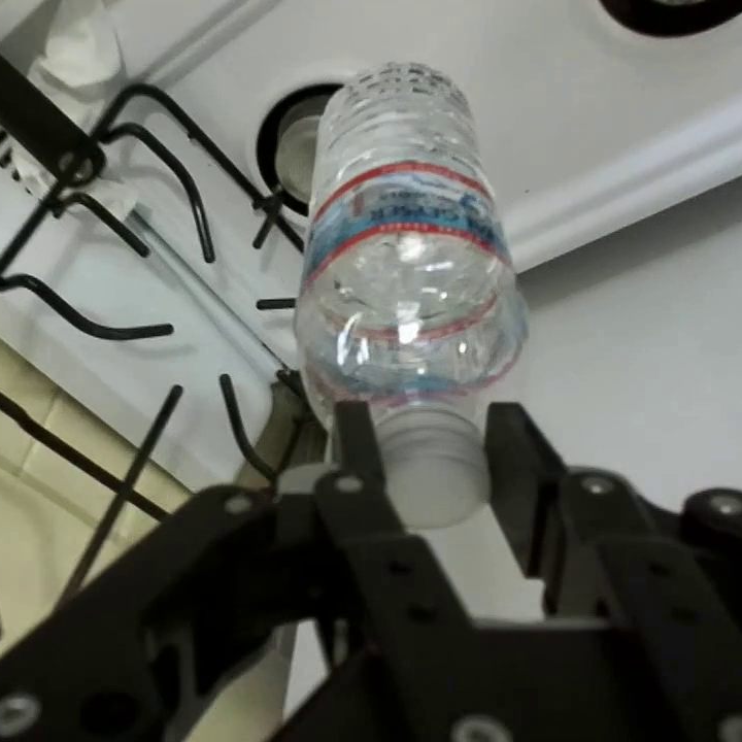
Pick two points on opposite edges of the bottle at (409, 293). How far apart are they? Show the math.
Actual size ≈ 6.0 cm
Edges: (302, 280), (525, 309)
Size in pixels = √((525 − 302)² + (309 − 280)²) = 225 px
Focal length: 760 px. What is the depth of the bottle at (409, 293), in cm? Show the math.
Depth = focal length × actual size ÷ size in pixels = 760 × 6.0 ÷ 225 = 20.3 cm
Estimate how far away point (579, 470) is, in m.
0.13
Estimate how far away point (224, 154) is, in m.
0.51
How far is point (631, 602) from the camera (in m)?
0.09
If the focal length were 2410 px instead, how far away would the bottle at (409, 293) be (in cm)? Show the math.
Depth = focal length × actual size ÷ size in pixels = 2410 × 6.0 ÷ 225 = 64.3 cm
